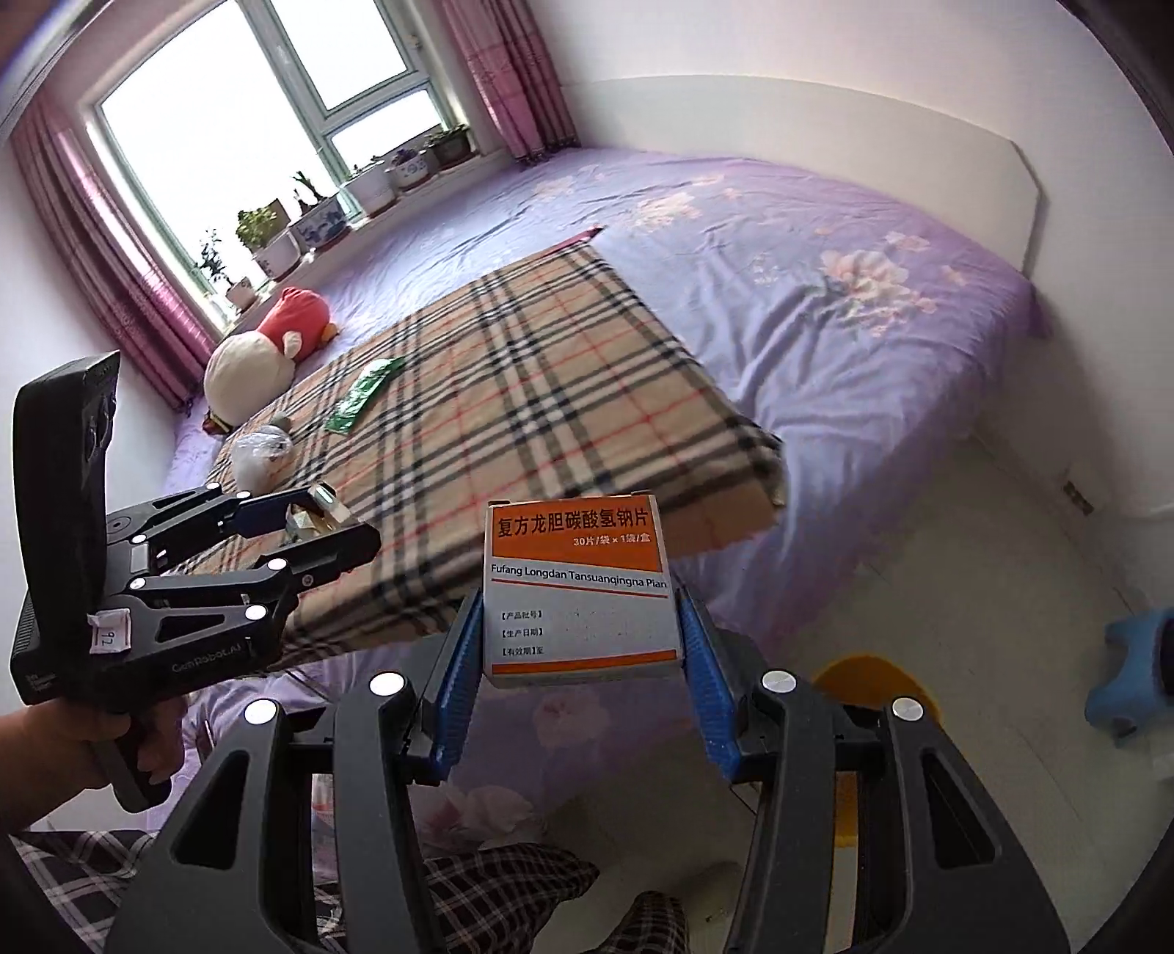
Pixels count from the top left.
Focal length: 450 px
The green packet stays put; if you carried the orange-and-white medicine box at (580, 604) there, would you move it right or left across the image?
left
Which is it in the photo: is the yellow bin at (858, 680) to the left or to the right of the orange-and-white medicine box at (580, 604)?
right
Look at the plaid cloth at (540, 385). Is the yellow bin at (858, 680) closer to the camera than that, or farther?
farther
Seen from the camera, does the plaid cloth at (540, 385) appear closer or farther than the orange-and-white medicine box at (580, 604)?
farther
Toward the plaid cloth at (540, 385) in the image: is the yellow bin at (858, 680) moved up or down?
up
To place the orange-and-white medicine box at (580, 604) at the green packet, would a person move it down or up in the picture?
up
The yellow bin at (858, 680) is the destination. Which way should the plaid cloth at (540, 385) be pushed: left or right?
right
